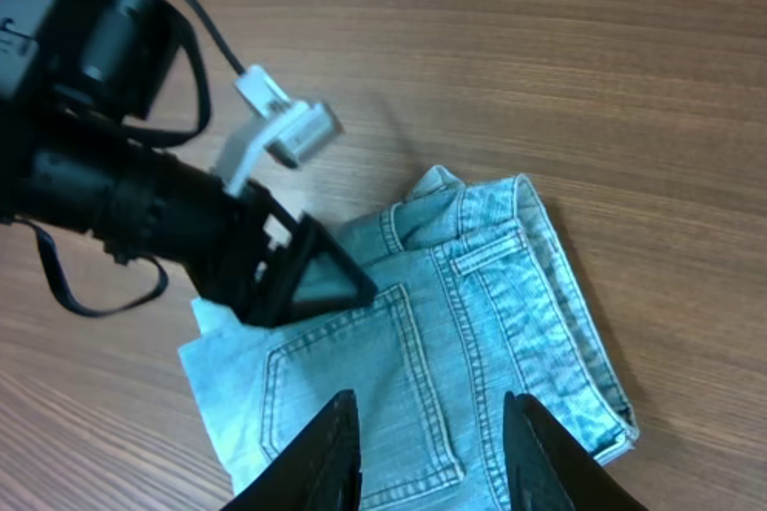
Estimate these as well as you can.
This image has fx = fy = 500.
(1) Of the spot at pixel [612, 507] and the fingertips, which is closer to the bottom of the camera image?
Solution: The spot at pixel [612, 507] is nearer the bottom of the camera image than the fingertips.
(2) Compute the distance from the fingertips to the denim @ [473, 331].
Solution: Around 23.2cm, I'd say.
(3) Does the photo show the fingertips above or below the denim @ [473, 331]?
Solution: In the photo, the fingertips are below the denim @ [473, 331].
